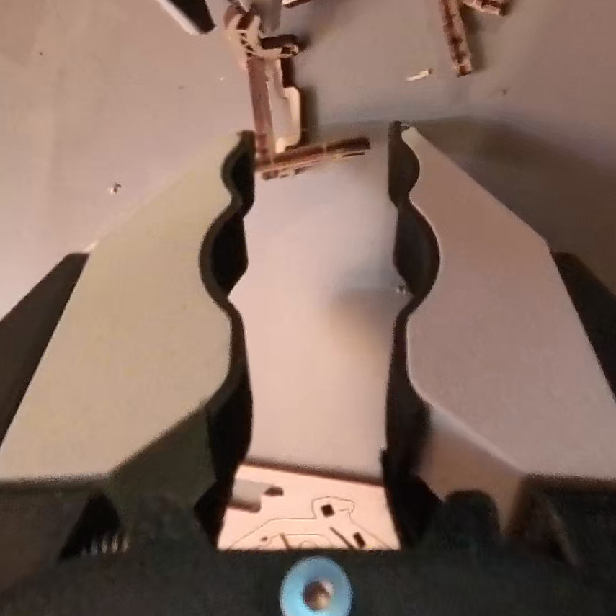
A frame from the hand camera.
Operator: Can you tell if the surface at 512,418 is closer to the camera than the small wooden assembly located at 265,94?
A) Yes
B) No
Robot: A)
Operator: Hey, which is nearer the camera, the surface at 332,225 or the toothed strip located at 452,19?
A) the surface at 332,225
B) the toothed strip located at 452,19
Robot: B)
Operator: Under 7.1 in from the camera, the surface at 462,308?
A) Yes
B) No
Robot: A)
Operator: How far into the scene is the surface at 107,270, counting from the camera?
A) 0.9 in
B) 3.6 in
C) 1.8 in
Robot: B)
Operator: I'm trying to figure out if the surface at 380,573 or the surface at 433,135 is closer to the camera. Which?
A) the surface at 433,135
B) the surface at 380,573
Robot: B)
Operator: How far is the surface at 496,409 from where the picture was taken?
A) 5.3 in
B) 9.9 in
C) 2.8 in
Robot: C)
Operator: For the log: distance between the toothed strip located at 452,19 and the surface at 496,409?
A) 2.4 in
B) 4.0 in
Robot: B)
